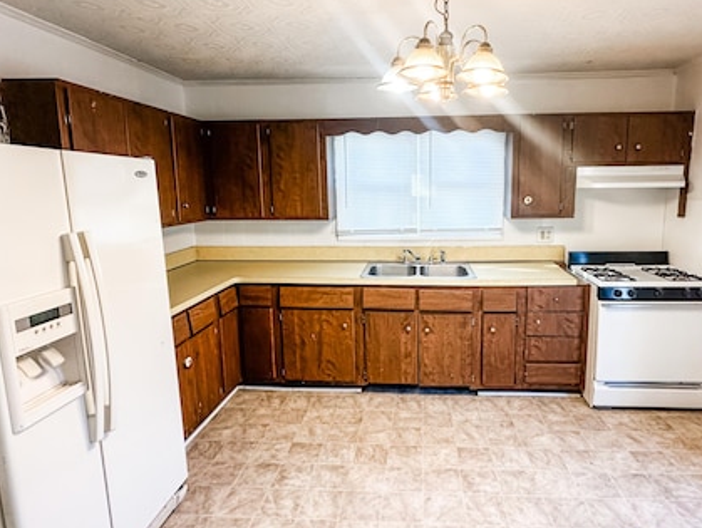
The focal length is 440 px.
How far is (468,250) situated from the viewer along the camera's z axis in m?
3.65

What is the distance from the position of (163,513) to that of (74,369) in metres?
0.98

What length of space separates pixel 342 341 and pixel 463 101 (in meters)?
2.13

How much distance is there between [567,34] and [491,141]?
1088mm

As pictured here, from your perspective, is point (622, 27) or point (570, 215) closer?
point (622, 27)

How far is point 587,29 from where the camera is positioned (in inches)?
93.6

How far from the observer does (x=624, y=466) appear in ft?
7.75

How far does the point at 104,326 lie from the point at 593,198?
11.3 feet

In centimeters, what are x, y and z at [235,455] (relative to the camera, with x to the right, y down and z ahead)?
(-66, 113, 276)

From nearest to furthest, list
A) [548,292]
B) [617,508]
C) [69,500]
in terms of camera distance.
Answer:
1. [69,500]
2. [617,508]
3. [548,292]

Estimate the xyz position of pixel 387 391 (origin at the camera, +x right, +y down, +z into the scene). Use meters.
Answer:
(0.31, 0.97, 3.41)

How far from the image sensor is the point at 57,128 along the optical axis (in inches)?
90.3

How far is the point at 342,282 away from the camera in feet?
10.7

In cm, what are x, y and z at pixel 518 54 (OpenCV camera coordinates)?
(118, -146, 292)

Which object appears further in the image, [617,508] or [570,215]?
[570,215]

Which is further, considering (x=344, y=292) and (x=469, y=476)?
(x=344, y=292)

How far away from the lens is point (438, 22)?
2.40 metres

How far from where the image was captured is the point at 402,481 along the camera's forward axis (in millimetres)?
2409

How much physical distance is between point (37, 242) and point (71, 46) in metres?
1.82

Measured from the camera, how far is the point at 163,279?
2.24 metres

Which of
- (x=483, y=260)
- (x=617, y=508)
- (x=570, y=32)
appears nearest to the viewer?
(x=617, y=508)

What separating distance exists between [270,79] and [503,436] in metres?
3.22

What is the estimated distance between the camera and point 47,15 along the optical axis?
2429mm
